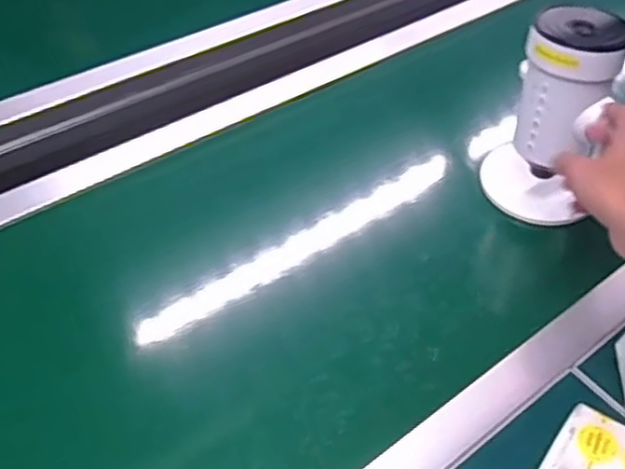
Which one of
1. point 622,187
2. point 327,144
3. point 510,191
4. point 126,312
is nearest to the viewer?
point 622,187

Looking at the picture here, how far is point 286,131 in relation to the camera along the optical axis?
1.616m

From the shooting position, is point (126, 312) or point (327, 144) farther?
point (327, 144)

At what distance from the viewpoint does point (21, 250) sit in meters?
1.343

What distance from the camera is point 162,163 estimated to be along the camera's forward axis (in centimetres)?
148.1

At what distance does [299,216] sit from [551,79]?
1.063 m

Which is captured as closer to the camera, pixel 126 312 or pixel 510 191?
pixel 510 191

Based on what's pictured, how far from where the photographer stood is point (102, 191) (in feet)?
4.640

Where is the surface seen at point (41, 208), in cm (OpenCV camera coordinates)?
(-50.1, -4.4, 132.7)

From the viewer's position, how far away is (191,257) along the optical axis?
1488mm

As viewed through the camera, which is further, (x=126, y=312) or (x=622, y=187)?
(x=126, y=312)

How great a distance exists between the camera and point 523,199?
2.239ft

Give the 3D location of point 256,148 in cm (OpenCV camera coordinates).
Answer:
(-12.1, -19.1, 157.5)

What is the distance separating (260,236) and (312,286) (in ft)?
3.200

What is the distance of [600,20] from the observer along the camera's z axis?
0.592 meters

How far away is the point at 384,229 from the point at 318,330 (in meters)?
0.130

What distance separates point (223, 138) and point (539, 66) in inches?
40.04

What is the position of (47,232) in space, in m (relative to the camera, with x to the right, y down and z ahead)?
(-0.507, 0.001, 1.371)

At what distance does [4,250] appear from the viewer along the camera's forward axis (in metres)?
1.311

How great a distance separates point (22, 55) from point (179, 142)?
36.3 cm

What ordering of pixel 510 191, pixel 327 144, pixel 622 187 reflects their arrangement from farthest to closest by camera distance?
pixel 327 144 > pixel 510 191 > pixel 622 187

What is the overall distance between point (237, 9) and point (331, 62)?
0.960 feet

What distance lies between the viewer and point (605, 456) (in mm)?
424
